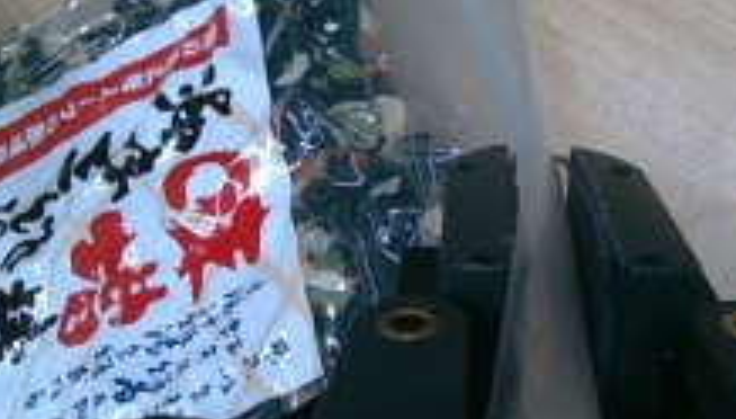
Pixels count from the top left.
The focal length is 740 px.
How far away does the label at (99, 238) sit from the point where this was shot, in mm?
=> 172
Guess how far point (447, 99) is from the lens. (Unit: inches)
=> 6.2
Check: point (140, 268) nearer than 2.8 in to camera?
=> No
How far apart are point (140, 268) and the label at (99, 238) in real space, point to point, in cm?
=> 1.4
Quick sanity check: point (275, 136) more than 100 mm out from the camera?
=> Yes
